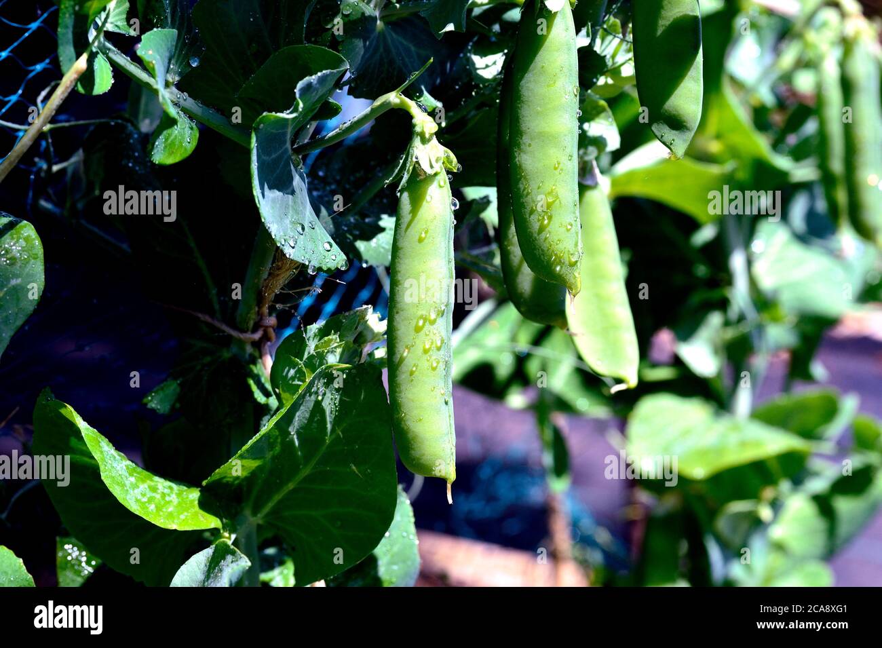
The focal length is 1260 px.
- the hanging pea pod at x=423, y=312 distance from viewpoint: 0.281 meters
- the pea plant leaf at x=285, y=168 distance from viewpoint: 0.286 meters
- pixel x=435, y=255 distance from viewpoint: 0.282 meters
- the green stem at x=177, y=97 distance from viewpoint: 0.288 meters
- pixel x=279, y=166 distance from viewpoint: 0.283 meters
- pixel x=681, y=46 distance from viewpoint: 0.290 meters
